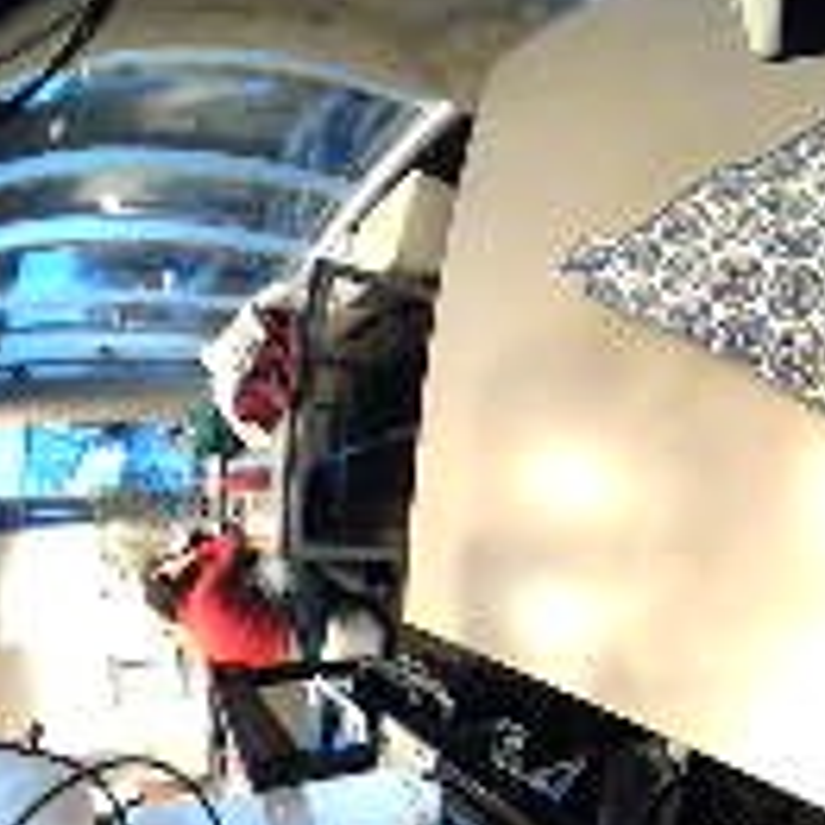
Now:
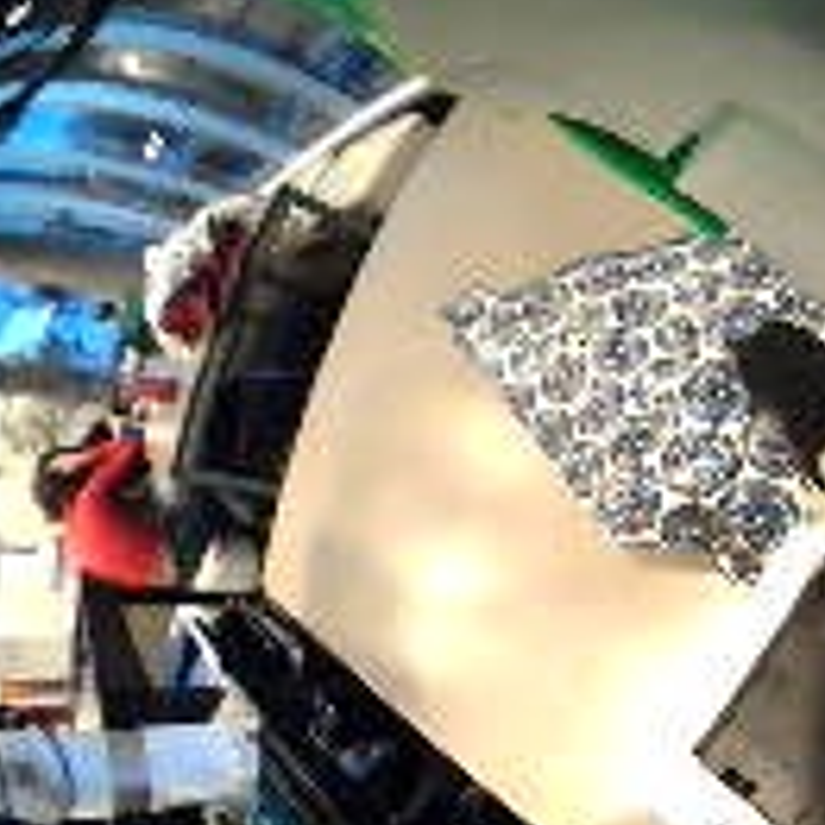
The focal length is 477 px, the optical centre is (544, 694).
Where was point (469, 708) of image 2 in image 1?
[707, 678]
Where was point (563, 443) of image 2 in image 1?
[763, 342]
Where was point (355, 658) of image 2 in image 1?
[537, 664]
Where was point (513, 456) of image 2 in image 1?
[692, 387]
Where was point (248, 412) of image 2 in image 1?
[339, 489]
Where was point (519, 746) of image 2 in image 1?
[787, 706]
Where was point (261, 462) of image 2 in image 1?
[362, 535]
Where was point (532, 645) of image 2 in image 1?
[780, 579]
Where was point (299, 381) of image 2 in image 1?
[381, 450]
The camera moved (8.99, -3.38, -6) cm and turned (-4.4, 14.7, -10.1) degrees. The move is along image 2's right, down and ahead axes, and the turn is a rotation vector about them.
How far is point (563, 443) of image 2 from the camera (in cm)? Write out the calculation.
Match in image 1: (763, 342)
Lens distortion: too large to triangulate
Estimated depth ≈ 28.7 cm
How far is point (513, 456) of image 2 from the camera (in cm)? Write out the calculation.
Match in image 1: (692, 387)
Lens distortion: too large to triangulate
Estimated depth ≈ 34.5 cm
